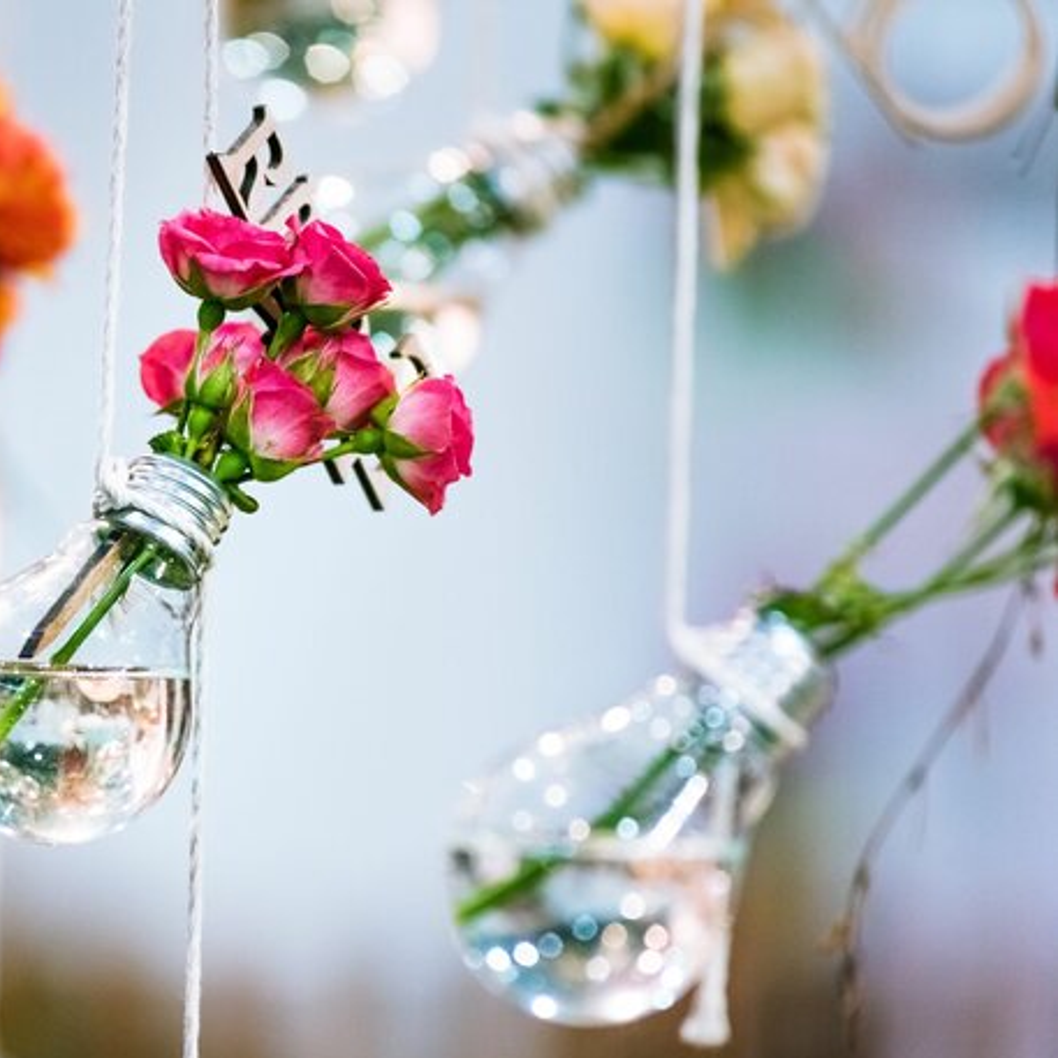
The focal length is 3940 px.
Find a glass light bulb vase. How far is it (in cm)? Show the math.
Location: (633, 829)
Opposite edges: (498, 992), (799, 630)
Size in the image = √((799 − 498)² + (992 − 630)²) = 471 px
Physical size ≈ 11.1 cm
Distance from the camera = focal length × physical size ÷ size in the image = 3940 × 11.1 ÷ 471 = 92.9 cm
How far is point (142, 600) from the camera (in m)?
0.703
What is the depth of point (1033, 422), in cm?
99.3
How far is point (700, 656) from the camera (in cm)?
95.0
